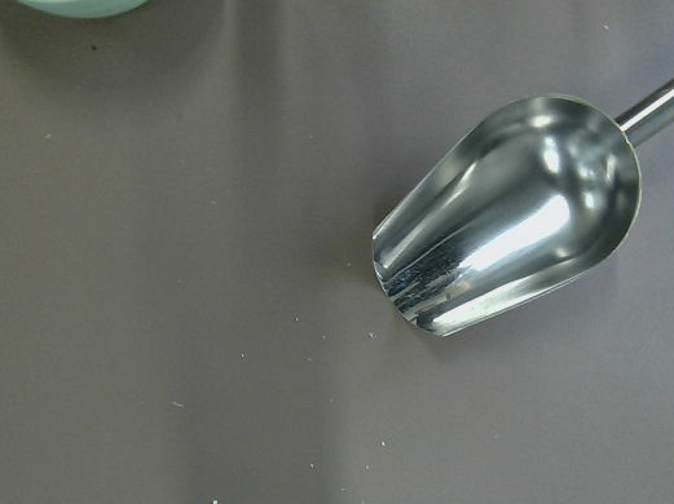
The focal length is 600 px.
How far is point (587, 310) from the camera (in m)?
0.34
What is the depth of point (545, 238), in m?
0.32
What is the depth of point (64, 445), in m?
0.34
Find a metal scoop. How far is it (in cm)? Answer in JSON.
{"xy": [507, 212], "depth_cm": 32.1}
